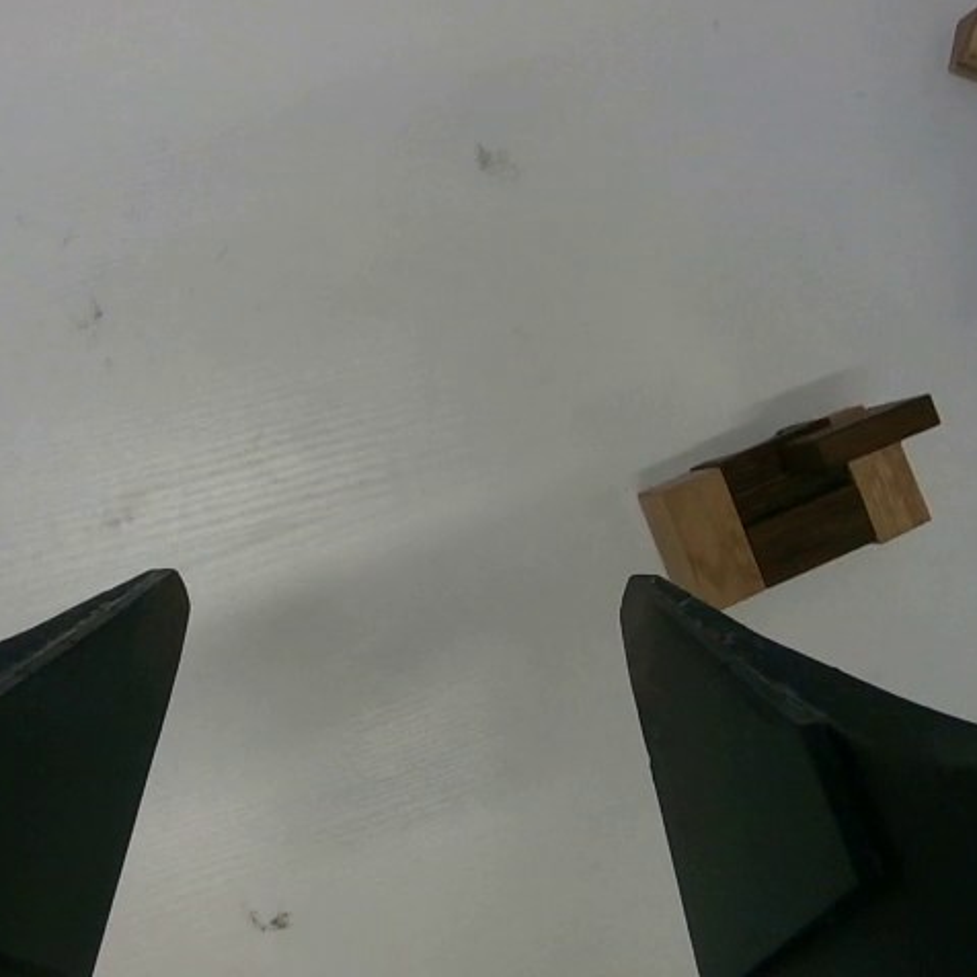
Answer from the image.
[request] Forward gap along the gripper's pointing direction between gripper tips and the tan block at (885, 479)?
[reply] 15.9 centimeters
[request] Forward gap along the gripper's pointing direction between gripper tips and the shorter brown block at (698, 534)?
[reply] 12.9 centimeters
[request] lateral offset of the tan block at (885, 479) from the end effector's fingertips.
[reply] right: 21.3 centimeters
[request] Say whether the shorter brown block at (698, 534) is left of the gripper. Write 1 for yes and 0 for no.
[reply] 0
